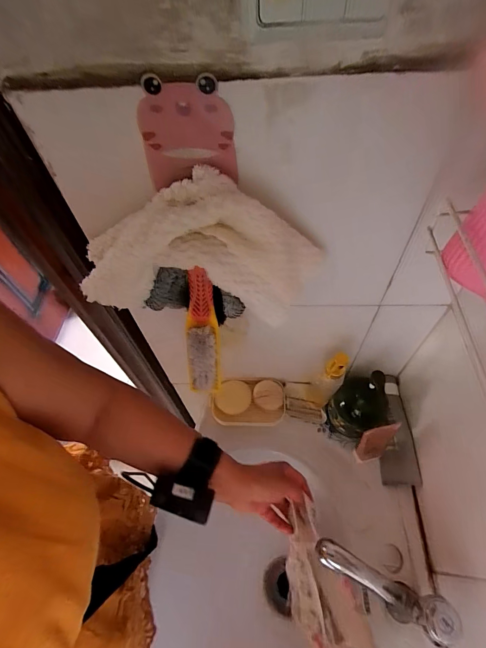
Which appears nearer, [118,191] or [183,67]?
[183,67]

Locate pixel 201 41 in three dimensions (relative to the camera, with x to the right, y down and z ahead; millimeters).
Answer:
(-27, -183, 214)

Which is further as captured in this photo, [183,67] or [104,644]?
[104,644]

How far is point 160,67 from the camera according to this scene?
0.739 feet

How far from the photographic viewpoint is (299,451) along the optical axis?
57.7 centimetres

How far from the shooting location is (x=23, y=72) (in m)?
0.235

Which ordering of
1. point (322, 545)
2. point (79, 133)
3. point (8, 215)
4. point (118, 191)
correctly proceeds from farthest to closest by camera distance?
point (322, 545), point (8, 215), point (118, 191), point (79, 133)

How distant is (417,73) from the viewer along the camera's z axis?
219 mm

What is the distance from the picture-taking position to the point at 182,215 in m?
0.256

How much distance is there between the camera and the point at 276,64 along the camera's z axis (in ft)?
0.732

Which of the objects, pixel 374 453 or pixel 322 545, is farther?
pixel 374 453

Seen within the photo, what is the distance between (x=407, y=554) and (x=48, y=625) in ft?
1.501

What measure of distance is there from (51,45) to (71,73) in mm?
17

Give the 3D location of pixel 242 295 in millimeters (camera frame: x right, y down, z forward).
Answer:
(0, -25, 291)

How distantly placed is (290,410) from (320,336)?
183 millimetres

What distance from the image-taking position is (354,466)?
1.794 feet

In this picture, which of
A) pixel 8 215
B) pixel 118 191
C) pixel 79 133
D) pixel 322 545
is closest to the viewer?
pixel 79 133

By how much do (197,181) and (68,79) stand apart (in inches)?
4.34

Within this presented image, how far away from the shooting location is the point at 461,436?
0.449 meters

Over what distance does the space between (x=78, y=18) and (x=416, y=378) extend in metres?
0.559

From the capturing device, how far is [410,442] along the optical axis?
0.519 meters

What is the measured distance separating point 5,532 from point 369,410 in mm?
443

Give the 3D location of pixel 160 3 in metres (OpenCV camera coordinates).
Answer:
(-0.051, -0.197, 0.203)
